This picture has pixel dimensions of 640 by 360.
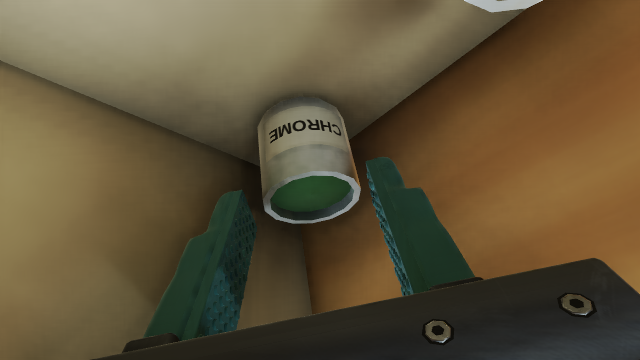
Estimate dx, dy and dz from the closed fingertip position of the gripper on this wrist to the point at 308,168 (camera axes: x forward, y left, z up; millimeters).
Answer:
(-7, 0, 11)

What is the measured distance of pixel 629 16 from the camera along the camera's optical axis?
123 millimetres

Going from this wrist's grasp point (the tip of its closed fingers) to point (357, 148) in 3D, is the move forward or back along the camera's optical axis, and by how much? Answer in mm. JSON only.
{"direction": "forward", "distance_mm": 45}

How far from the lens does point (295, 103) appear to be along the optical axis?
0.166m

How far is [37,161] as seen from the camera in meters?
0.127

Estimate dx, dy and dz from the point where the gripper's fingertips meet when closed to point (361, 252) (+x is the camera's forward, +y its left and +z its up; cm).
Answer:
(2.1, -2.4, -2.8)

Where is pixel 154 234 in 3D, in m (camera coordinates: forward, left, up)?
(0.144, 0.065, -0.021)

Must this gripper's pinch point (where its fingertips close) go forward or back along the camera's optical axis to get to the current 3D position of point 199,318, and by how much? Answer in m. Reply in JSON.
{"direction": "back", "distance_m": 0.063}

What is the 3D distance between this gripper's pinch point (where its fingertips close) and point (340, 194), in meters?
0.023

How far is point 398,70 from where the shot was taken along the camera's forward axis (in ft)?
0.549

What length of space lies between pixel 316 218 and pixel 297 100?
5.7 centimetres

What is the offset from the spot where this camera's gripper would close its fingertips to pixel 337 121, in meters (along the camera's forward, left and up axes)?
(0.016, -0.013, 0.033)

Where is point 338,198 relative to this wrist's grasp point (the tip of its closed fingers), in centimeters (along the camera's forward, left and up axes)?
(2.2, -1.3, -0.2)

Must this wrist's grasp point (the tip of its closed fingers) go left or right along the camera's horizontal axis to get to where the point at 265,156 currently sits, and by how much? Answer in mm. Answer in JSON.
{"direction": "left", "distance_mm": 20}

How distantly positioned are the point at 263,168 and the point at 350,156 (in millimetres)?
39

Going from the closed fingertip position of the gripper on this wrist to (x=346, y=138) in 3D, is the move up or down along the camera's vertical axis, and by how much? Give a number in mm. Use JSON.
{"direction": "up", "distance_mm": 26}

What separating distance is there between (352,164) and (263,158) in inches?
1.57

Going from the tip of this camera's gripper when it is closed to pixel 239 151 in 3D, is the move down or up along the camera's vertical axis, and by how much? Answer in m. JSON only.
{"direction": "up", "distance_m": 0.022}

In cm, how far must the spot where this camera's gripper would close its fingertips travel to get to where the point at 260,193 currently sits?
5.5

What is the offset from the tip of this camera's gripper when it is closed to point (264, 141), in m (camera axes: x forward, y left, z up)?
(0.014, 0.021, 0.024)
